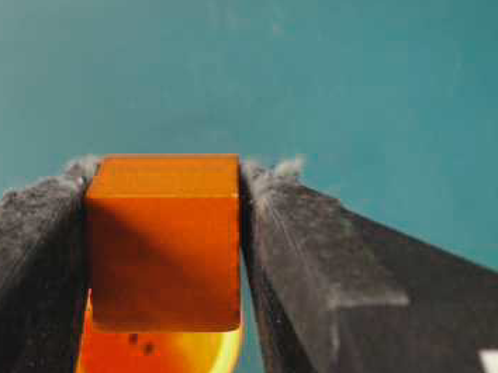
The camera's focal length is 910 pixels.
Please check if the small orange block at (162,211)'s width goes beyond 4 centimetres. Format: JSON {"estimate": false}
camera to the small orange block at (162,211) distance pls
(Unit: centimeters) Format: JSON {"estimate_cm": 14}
